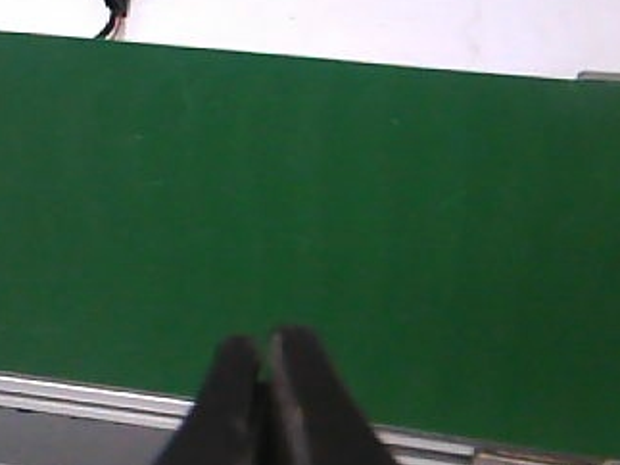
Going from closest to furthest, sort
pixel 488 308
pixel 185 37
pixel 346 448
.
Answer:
pixel 346 448
pixel 488 308
pixel 185 37

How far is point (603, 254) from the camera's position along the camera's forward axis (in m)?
0.31

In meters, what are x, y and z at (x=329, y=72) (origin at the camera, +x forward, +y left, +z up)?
(0.360, -0.007, 0.062)

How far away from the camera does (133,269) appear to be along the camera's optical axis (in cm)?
31.0

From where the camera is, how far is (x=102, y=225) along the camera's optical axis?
320 mm

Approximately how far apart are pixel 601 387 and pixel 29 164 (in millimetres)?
204

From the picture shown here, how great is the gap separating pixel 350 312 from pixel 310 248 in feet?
0.09

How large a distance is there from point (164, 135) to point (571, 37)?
22.8cm

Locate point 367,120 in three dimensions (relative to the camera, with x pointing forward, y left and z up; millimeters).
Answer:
(347, -21, 41)

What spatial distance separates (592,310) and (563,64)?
0.19 metres

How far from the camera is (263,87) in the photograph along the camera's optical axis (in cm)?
35.6

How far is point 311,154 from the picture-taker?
337mm

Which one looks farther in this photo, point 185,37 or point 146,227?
point 185,37

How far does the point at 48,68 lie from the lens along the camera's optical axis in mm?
364

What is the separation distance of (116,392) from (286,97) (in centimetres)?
12.9

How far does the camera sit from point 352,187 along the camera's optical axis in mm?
329

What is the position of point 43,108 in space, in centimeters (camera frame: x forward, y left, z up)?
(35.2, 10.1, 4.7)

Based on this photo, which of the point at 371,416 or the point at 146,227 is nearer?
the point at 371,416

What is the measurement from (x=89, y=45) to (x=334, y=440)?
312mm

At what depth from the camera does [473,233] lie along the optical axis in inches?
12.49

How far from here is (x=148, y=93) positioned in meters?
0.36

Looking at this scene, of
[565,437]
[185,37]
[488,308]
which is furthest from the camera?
[185,37]
